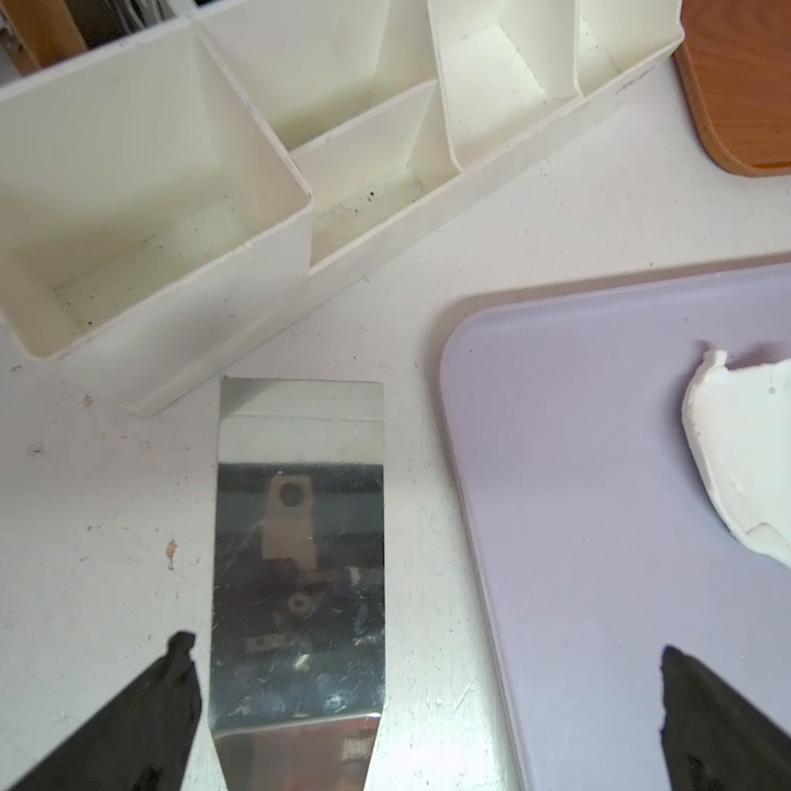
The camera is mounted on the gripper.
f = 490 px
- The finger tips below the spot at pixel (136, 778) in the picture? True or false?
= false
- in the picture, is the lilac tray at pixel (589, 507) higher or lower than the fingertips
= higher
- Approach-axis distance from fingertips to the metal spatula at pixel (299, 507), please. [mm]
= 109
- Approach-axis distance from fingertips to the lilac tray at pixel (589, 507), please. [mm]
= 137
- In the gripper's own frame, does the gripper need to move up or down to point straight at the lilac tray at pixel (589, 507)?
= down
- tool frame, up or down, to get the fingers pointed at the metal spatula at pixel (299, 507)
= down
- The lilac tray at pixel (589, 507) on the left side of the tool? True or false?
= false
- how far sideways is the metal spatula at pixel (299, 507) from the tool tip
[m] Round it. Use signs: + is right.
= -0.05
